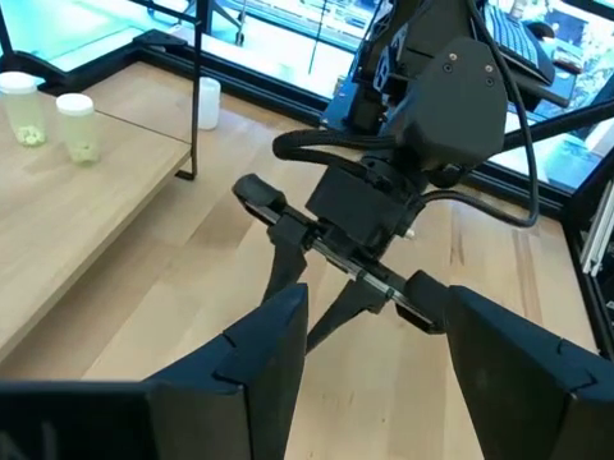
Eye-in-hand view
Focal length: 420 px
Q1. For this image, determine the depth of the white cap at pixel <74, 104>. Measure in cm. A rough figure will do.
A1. I'd estimate 35 cm.

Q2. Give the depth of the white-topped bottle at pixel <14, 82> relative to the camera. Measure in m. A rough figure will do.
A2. That's 0.35 m.

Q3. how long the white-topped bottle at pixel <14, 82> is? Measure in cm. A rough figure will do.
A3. 7 cm, roughly.

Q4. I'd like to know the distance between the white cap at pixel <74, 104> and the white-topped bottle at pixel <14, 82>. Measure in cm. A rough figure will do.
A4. Close to 5 cm.

